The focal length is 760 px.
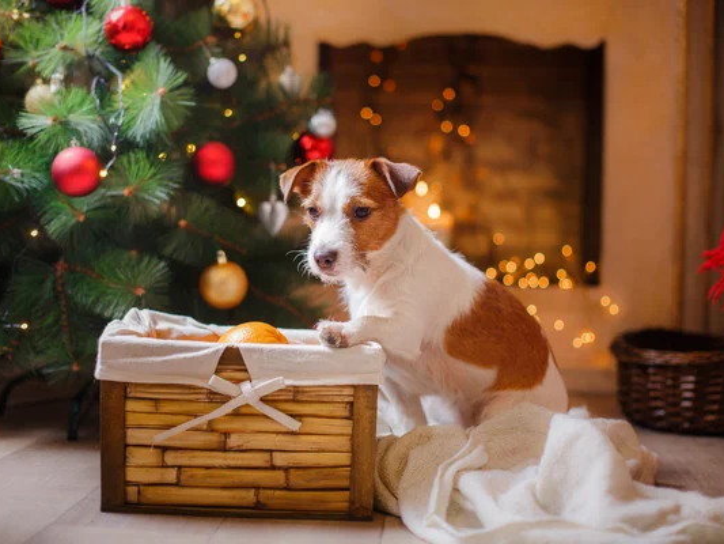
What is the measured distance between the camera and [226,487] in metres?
1.70

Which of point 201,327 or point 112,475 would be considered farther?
point 201,327

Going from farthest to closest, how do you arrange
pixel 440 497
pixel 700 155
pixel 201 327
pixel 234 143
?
1. pixel 700 155
2. pixel 234 143
3. pixel 201 327
4. pixel 440 497

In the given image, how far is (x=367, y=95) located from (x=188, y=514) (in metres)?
2.39

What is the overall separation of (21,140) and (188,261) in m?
0.62

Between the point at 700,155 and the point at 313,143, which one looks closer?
the point at 313,143

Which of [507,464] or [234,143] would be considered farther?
[234,143]

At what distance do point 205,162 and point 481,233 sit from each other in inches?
66.2

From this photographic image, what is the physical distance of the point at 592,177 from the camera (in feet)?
11.6

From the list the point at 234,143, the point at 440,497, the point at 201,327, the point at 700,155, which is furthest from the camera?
the point at 700,155

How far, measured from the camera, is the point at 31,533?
160 centimetres

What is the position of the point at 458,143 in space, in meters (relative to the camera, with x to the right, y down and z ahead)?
(0.46, -0.61, 3.63)

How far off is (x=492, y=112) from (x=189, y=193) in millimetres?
1732

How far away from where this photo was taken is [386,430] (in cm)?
226

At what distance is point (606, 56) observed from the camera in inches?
135

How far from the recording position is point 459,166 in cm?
365

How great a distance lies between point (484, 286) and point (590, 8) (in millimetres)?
1874

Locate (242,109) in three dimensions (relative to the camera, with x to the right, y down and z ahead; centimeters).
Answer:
(-41, -56, 260)

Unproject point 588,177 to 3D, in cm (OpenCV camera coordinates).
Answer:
(106, -44, 357)

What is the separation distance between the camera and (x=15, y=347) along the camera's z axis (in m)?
2.33

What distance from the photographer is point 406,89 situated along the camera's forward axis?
11.9ft

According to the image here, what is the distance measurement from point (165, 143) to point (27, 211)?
0.51 m

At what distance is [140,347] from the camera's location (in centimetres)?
167
